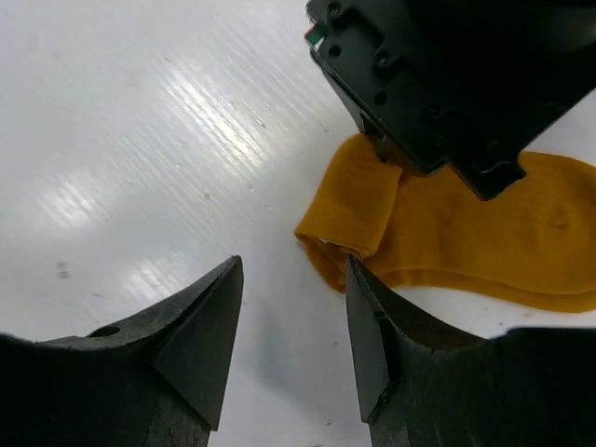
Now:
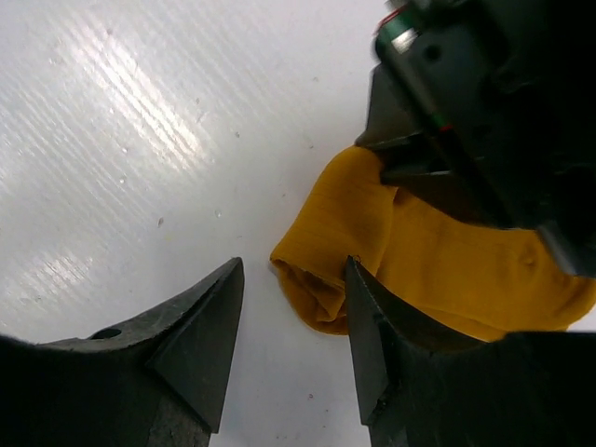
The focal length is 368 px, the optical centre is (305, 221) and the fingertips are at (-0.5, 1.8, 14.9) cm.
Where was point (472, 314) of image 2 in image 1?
[498, 277]
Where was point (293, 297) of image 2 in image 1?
[318, 265]
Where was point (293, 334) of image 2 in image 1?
[319, 293]
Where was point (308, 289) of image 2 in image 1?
[330, 257]
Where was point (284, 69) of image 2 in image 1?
[300, 70]
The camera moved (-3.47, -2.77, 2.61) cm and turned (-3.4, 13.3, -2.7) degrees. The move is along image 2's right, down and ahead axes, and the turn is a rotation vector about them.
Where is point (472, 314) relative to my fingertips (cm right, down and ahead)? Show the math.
Match in image 1: (498, 277)
Lens distortion: small
With the camera's turn undone = (498, 277) rotated by (3.4, -13.3, 2.7) degrees = (396, 257)
Disparity in x = 396 - 472 = -76 px
Pixels from centre = 396 - 305 = 91 px
Depth = (focal length * move right - pixels from centre * move ahead) / disparity = (368 * (-3.47) - 91 * 2.61) / (-76) = (-1276.96 - 237.51) / (-76) = -1514.47 / (-76) = 19.9 cm
Right of the camera = (x - centre x) * depth / focal length = (472 - 305) * 19.9 / 368 = 9.0 cm
Down from the camera = (y - centre y) * depth / focal length = (314 - 221) * 19.9 / 368 = 5.0 cm
Offset = (right, down, depth) - fingertips = (9.0, 5.0, 19.9) - (-0.5, 1.8, 14.9) = (9.5, 3.2, 5.0) cm
Would closing now pinch that exact spot? no
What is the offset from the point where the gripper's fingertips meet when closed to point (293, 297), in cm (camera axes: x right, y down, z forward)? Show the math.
Match in image 1: (318, 265)
Lens distortion: small
With the camera's turn undone = (318, 265) rotated by (3.4, -13.3, 2.7) degrees = (230, 242)
Disparity in x = 230 - 293 = -63 px
Pixels from centre = 230 - 305 = -75 px
Depth = (focal length * move right - pixels from centre * move ahead) / disparity = (368 * (-3.47) - (-75) * 2.61) / (-63) = (-1276.96 - (-195.75)) / (-63) = -1081.21 / (-63) = 17.2 cm
Right of the camera = (x - centre x) * depth / focal length = (293 - 305) * 17.2 / 368 = -0.6 cm
Down from the camera = (y - centre y) * depth / focal length = (297 - 221) * 17.2 / 368 = 3.6 cm
Offset = (right, down, depth) - fingertips = (-0.6, 3.6, 17.2) - (-0.5, 1.8, 14.9) = (-0.1, 1.8, 2.3) cm
Would closing now pinch that exact spot? no
